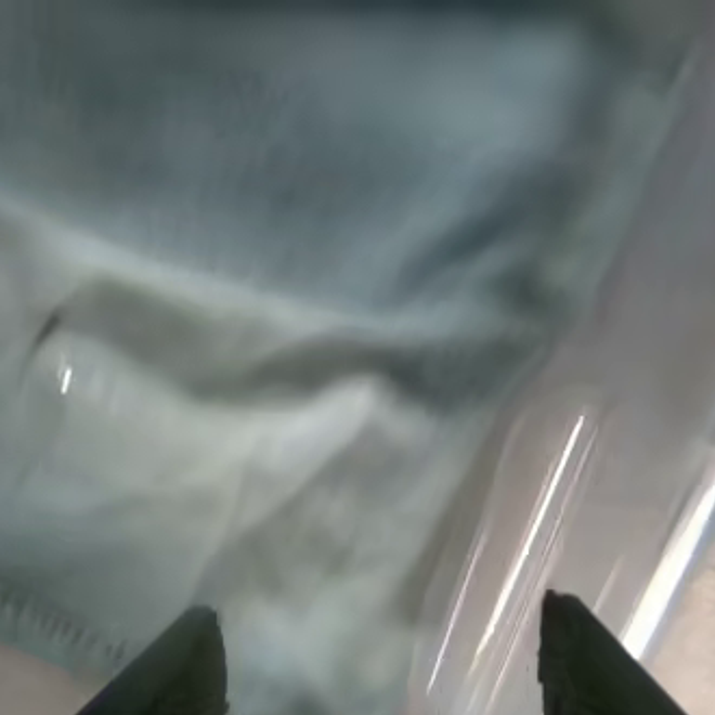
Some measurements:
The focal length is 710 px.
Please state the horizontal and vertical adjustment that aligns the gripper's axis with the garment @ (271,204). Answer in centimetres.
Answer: left 2.5 cm, then up 3.1 cm
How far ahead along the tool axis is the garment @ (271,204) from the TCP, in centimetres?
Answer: about 15.4 cm
